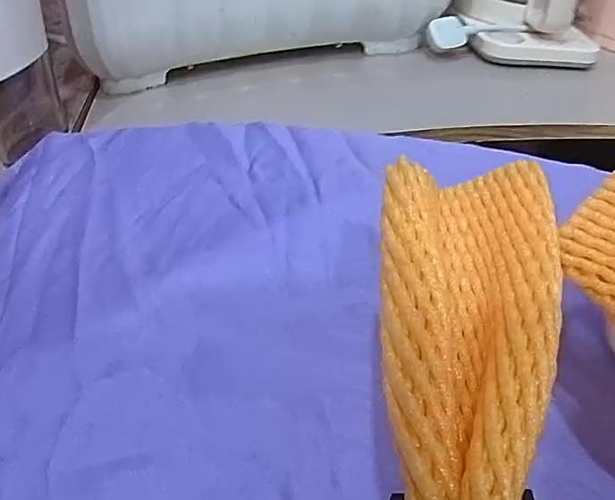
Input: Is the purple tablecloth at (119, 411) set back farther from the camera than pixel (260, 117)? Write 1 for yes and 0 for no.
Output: 0
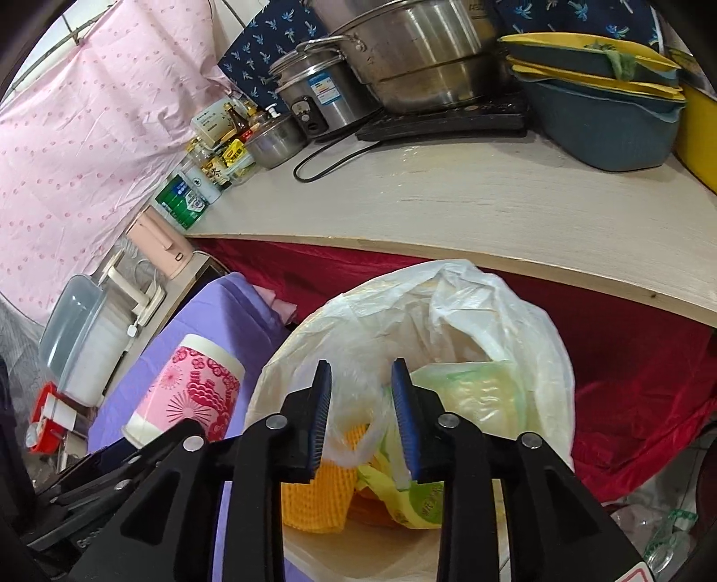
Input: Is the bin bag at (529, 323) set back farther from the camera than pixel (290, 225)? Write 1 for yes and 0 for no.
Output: 0
